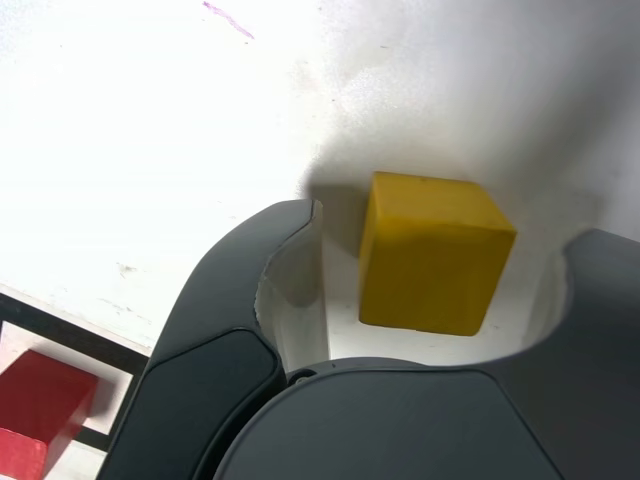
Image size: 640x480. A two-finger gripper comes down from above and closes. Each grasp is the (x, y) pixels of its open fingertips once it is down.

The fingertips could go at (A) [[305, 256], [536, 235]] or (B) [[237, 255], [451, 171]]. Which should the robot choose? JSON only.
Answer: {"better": "A", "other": "finger_hits_object"}

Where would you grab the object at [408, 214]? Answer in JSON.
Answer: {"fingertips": [[338, 300], [519, 159]]}

